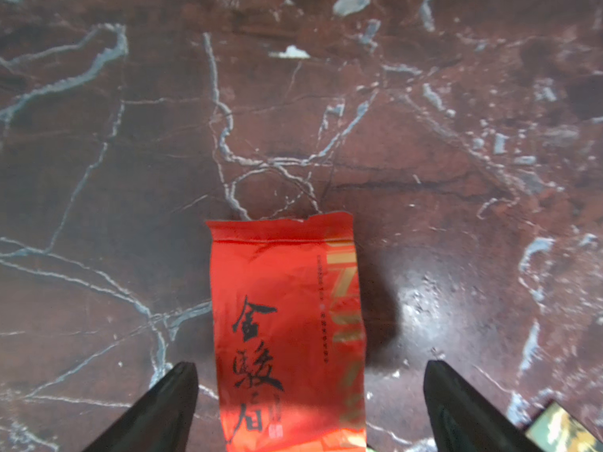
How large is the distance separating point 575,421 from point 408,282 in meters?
0.10

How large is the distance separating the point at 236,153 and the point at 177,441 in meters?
0.09

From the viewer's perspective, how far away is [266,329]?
99 mm

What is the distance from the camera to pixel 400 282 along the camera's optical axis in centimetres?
11.1

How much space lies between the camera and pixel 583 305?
0.356 ft

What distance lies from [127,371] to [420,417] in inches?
5.30

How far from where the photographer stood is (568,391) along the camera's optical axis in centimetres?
11.5

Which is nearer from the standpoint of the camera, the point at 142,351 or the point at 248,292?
the point at 248,292

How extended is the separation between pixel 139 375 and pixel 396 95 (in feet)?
0.52

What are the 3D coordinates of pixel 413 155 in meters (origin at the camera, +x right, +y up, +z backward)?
(0.044, 0.026, -0.103)

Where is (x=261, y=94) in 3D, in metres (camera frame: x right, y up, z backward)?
(-0.015, 0.048, -0.102)

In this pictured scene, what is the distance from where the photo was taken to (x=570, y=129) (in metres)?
0.10

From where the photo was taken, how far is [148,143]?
0.353ft

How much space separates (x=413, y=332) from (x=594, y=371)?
3.23 inches

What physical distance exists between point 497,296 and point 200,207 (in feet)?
0.42

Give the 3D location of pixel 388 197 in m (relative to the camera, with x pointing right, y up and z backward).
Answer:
(0.035, 0.011, -0.106)

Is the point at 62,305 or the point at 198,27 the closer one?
the point at 198,27

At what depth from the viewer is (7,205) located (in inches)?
4.50

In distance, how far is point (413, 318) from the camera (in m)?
0.11

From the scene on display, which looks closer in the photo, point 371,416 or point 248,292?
point 248,292

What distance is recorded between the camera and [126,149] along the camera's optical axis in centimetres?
10.8
